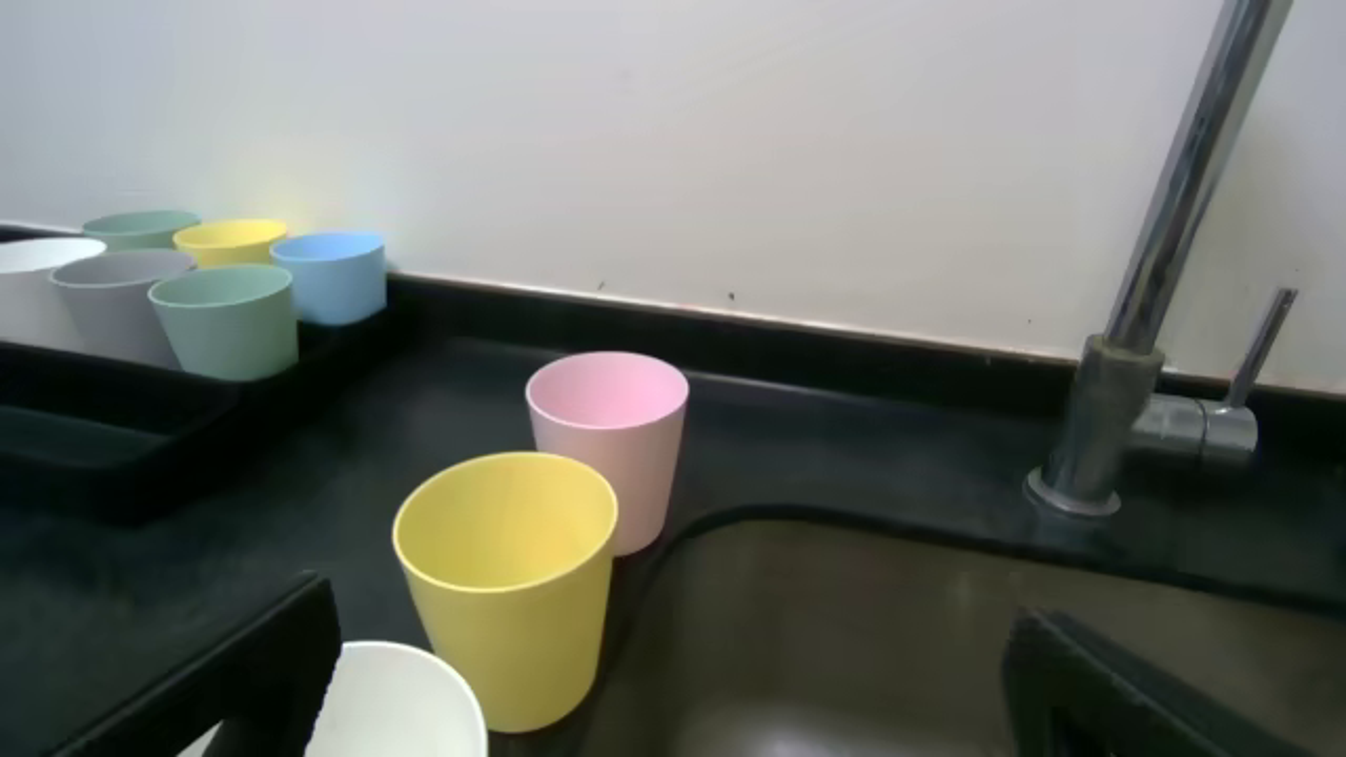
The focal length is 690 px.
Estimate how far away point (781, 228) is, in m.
0.472
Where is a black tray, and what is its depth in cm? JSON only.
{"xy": [118, 430], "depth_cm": 43.1}
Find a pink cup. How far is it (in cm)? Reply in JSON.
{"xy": [604, 396], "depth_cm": 36.1}
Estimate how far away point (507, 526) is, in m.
0.285
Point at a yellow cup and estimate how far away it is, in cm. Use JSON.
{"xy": [507, 524], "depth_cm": 28.4}
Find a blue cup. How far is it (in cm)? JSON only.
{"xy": [333, 261], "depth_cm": 47.7}
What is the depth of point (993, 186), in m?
0.428
